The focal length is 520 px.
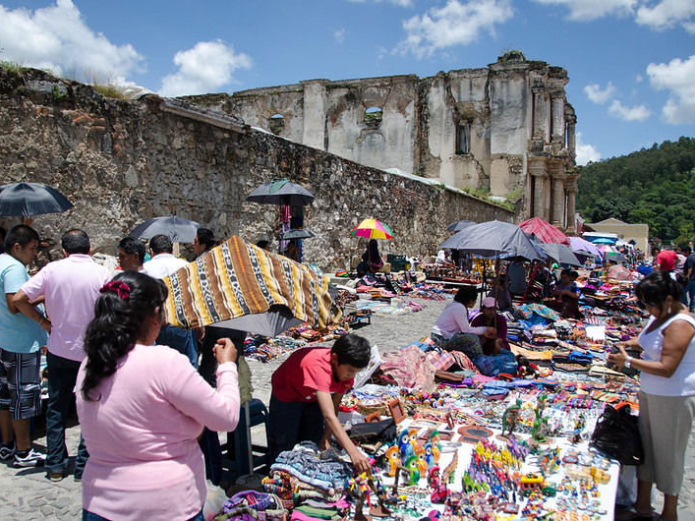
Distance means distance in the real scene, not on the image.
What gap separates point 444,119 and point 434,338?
24.8 m

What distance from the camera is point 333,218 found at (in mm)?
13456

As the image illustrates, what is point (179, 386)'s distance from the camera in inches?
70.9

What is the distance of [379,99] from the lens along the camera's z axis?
29.1 metres

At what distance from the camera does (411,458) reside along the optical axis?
11.2ft

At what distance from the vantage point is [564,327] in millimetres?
9163

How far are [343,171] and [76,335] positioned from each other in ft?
35.4

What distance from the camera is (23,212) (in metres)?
5.21

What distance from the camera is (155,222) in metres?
7.24

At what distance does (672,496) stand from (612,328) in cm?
678

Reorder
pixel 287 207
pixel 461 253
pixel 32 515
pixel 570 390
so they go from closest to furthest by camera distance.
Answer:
pixel 32 515 → pixel 570 390 → pixel 287 207 → pixel 461 253

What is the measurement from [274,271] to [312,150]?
360 inches

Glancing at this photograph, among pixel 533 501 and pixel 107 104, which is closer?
pixel 533 501

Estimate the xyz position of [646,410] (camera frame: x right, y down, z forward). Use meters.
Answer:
(2.03, 1.02, 3.60)

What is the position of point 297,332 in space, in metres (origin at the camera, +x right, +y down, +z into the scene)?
(-0.81, 1.16, 8.32)

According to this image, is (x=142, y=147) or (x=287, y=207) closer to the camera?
(x=142, y=147)

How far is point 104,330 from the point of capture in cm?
182

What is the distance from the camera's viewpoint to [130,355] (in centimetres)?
184

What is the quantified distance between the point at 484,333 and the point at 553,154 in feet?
95.1

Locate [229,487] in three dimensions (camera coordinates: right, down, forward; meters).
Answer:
(-0.80, 1.53, 3.50)

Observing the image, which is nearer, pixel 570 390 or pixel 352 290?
pixel 570 390

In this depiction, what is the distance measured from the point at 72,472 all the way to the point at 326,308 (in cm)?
221

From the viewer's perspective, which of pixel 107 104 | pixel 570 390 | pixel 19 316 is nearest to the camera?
pixel 19 316
